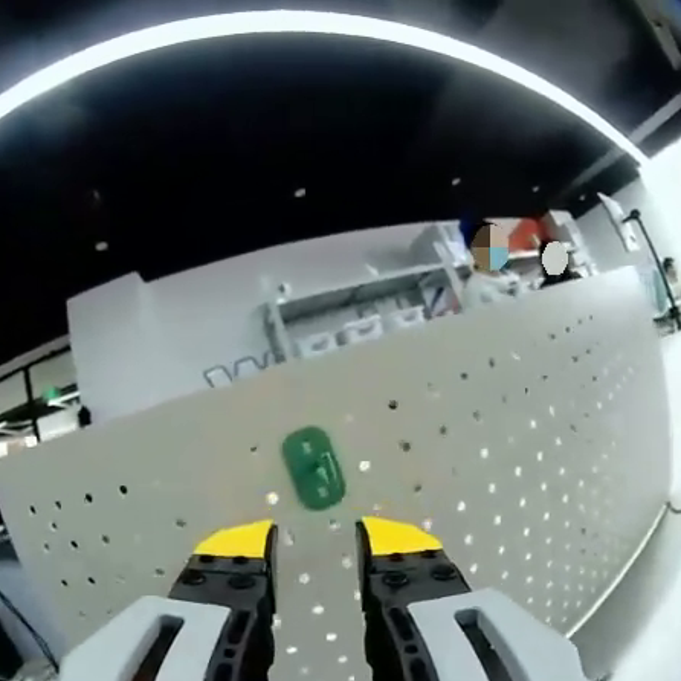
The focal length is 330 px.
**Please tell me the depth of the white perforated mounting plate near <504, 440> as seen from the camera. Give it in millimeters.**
Approximately 182 mm

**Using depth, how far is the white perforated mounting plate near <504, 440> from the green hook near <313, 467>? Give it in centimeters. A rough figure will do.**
Approximately 13 cm

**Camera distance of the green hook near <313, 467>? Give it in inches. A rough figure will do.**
Approximately 6 in

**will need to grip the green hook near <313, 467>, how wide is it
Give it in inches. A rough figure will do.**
Approximately 1 in

